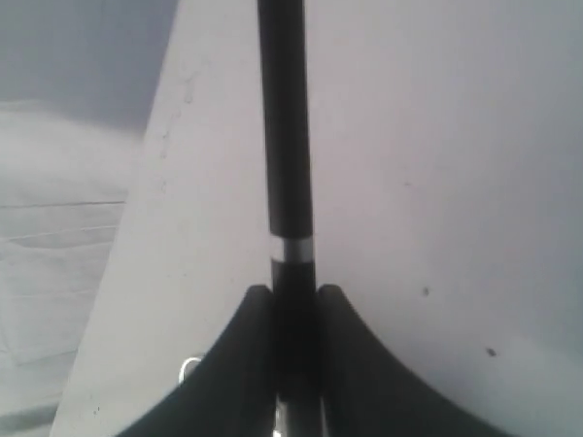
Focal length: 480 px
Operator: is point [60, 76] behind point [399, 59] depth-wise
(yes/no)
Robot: Yes
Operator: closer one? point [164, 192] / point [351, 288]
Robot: Point [351, 288]
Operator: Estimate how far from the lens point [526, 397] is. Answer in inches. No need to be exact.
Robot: ~5 inches
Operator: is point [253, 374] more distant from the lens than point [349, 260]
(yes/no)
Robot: No
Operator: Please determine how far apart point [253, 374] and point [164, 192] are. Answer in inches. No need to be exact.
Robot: ~10 inches
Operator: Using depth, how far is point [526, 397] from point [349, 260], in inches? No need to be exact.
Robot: ~3 inches
